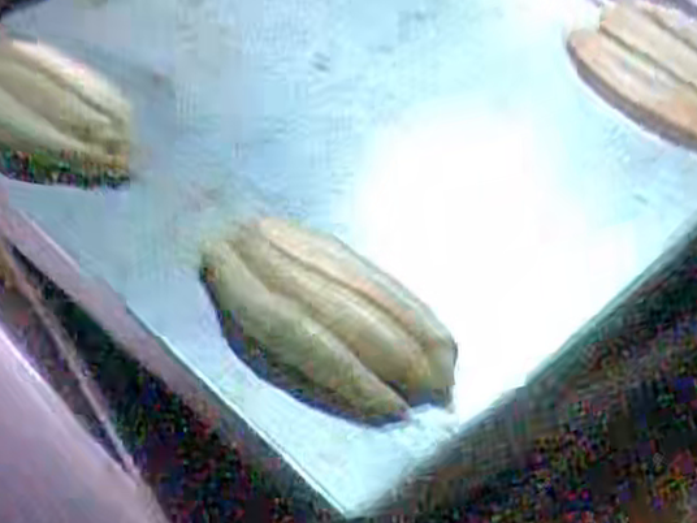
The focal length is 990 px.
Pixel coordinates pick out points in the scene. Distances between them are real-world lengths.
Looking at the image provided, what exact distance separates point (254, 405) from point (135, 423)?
6.6 cm

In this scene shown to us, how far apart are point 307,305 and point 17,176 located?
0.185 meters

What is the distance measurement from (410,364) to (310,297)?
57 mm

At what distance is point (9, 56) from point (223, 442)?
27.0 cm

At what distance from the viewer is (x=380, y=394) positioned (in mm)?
464

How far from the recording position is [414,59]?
0.609 m

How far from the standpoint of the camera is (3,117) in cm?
54.6

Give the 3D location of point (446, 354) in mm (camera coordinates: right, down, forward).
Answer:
(46, 44, 460)

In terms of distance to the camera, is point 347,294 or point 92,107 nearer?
point 347,294

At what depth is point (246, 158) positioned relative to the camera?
59.4 centimetres

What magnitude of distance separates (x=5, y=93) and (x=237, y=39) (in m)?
0.189

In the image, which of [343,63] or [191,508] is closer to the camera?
[191,508]

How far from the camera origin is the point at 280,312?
0.470m

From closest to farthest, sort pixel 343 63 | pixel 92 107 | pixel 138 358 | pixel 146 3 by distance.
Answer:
pixel 138 358 < pixel 92 107 < pixel 343 63 < pixel 146 3

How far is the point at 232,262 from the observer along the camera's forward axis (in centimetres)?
48.8

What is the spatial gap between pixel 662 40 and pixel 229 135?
0.276 metres

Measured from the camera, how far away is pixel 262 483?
1.508 feet

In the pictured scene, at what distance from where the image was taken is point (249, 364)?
465mm

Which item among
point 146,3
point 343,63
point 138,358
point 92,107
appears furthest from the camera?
point 146,3

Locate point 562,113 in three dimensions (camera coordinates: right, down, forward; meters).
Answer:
(0.133, -0.091, 0.623)

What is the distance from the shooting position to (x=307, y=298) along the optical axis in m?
0.471

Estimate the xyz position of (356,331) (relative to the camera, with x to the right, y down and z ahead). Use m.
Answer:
(0.004, 0.033, 0.465)

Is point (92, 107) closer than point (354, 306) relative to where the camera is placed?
No
